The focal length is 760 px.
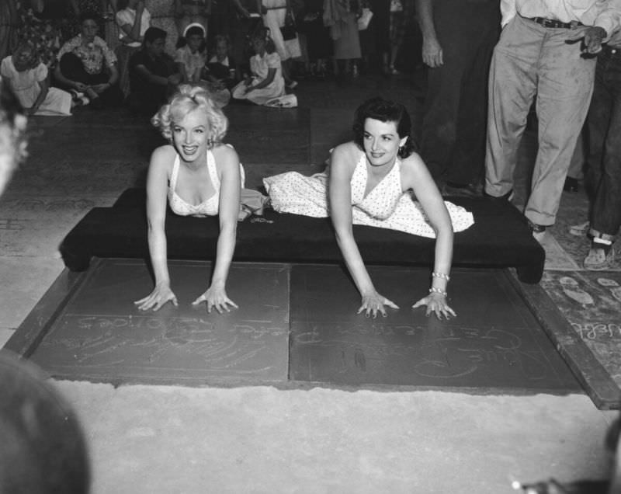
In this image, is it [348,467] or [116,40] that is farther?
[116,40]

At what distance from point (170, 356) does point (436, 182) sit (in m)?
3.08

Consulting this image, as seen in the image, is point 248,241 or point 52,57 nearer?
point 248,241

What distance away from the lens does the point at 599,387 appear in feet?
10.3

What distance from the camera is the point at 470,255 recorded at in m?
4.09

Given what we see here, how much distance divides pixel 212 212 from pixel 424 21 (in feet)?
7.27

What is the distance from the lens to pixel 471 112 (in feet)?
18.1

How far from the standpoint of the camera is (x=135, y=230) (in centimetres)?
408

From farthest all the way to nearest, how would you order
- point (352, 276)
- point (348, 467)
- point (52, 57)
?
point (52, 57) → point (352, 276) → point (348, 467)

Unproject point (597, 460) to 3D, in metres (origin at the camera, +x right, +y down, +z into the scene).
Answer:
(1.01, 0.76, 2.69)

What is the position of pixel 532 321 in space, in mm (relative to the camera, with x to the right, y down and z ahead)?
(1092, 369, 3746)

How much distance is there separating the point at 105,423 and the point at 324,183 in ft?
7.17

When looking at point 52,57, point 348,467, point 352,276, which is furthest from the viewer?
point 52,57

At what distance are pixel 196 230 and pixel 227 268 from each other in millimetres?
387

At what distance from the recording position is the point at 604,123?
4.72 metres

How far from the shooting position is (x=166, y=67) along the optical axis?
9047 millimetres

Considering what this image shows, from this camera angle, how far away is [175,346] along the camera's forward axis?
338cm

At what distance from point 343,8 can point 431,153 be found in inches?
206

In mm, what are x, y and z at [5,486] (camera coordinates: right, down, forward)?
(-523, 411, 1306)

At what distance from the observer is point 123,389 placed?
3029 millimetres

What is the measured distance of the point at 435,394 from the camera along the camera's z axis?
3.07 m

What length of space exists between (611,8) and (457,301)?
1840mm

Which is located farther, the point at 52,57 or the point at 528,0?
the point at 52,57
